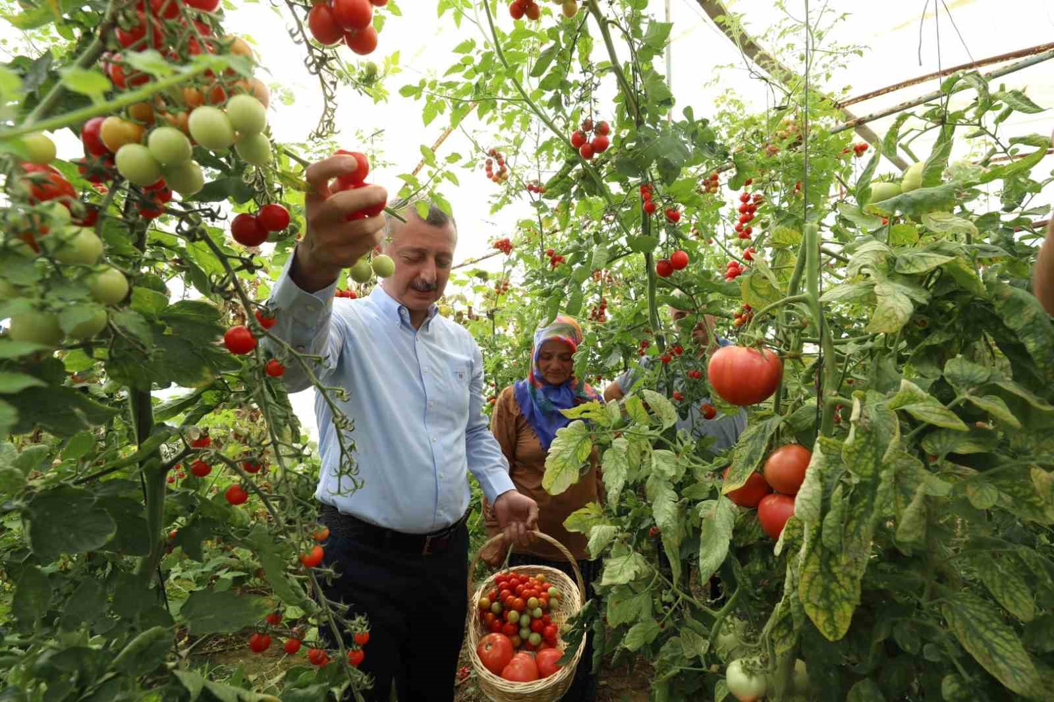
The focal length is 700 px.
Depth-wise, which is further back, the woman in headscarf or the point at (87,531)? The woman in headscarf
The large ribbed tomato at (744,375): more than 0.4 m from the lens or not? Yep
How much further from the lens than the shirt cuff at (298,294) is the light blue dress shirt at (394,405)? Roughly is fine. 0.6 m
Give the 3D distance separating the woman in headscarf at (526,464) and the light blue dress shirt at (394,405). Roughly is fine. 0.8 m
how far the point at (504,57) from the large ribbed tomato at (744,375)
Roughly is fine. 0.7 m
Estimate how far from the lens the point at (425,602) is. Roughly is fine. 1.5 m
